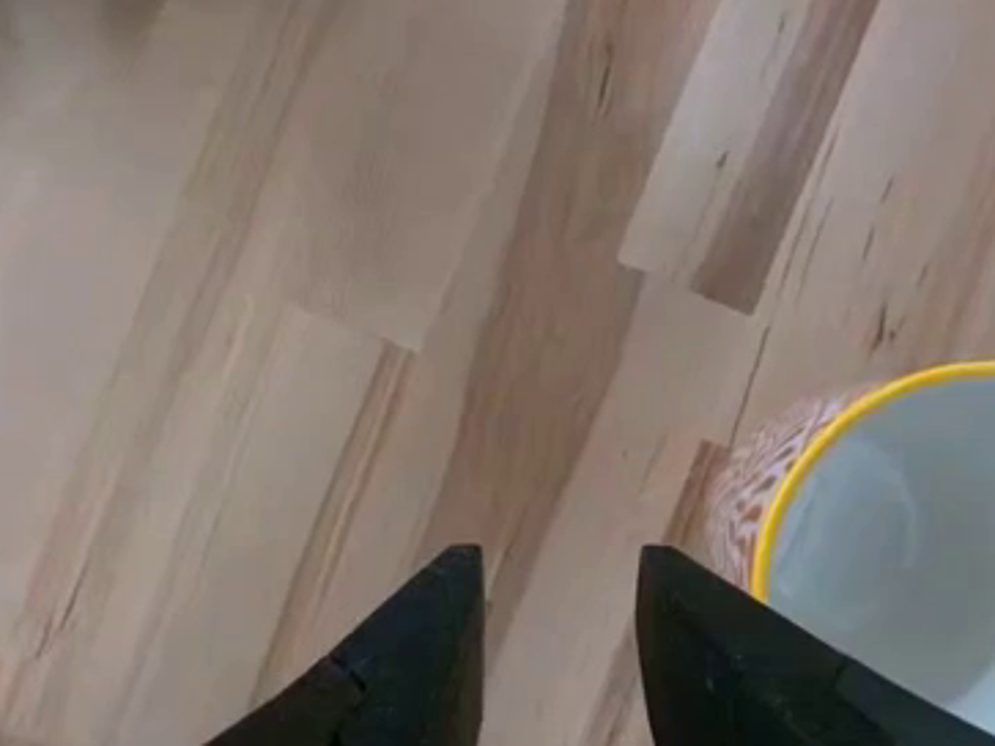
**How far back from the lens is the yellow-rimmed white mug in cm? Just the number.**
26.2

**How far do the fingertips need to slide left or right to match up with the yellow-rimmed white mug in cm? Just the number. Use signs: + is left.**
-13.7

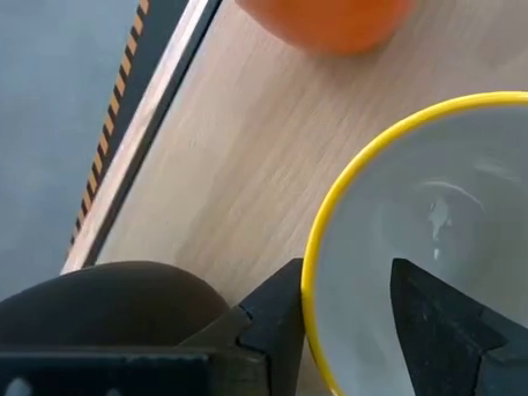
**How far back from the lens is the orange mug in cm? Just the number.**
13.1

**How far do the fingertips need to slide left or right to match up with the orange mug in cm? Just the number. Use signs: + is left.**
+0.4

